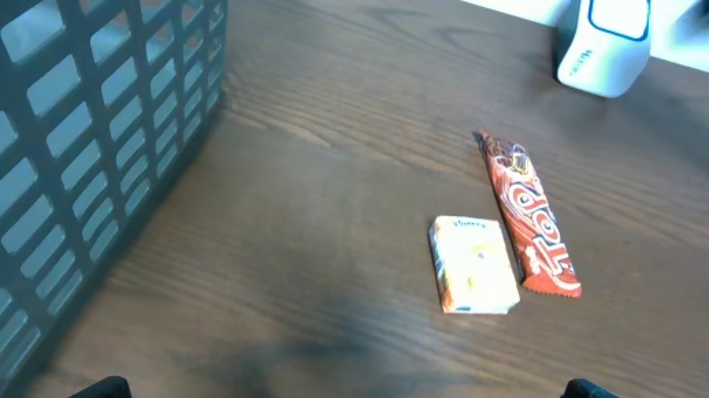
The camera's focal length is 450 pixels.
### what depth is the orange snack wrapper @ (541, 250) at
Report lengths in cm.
The camera is 35.8 cm from the orange snack wrapper @ (541, 250).

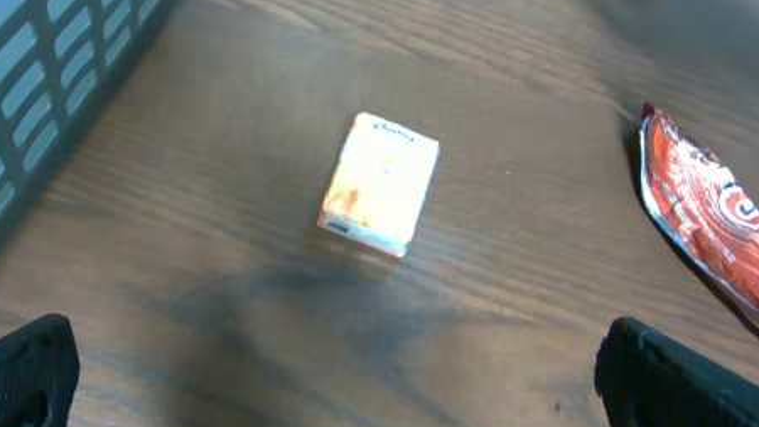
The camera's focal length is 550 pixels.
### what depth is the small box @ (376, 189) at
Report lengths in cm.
The camera is 30.8 cm from the small box @ (376, 189).

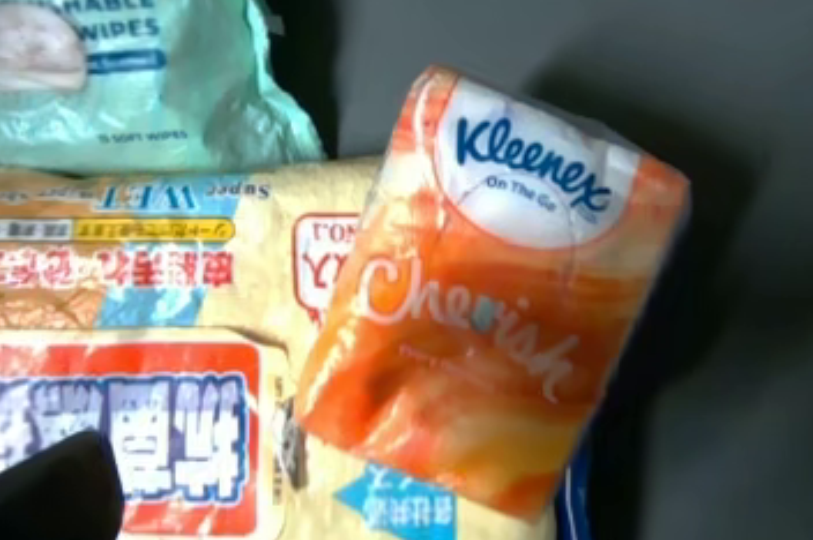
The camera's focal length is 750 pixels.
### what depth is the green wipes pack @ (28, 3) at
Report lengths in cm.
The camera is 16.1 cm from the green wipes pack @ (28, 3).

